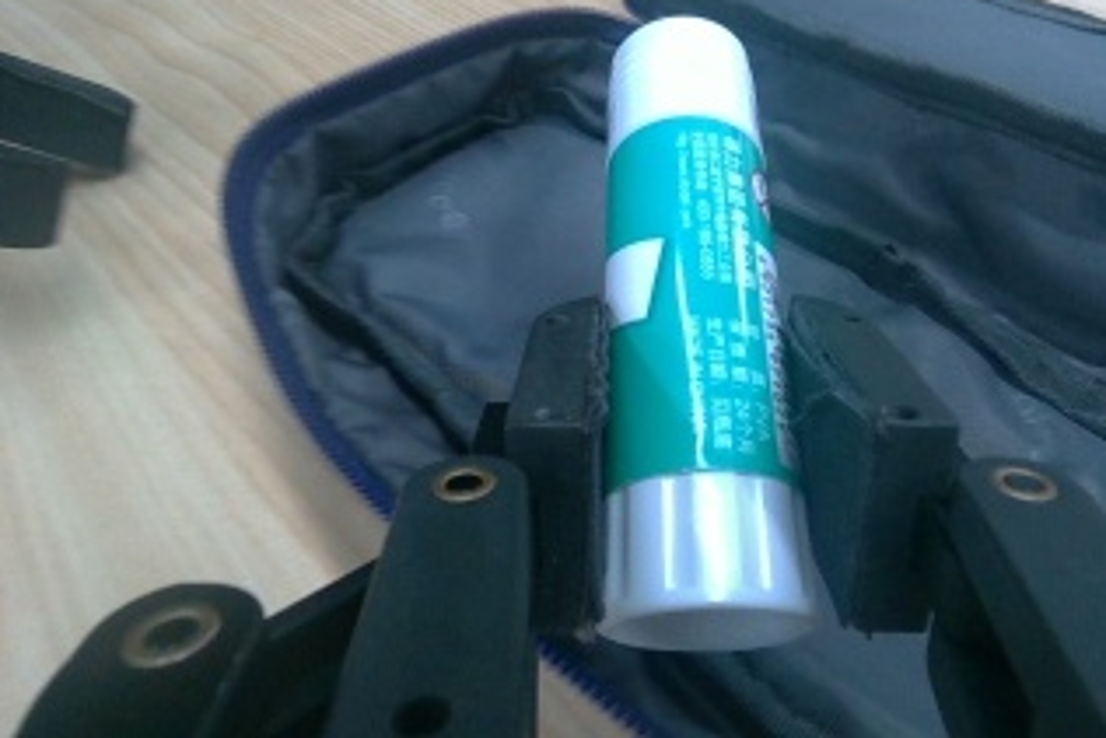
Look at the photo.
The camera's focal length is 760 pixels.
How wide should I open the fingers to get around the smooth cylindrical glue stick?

20 millimetres

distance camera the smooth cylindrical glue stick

72 millimetres

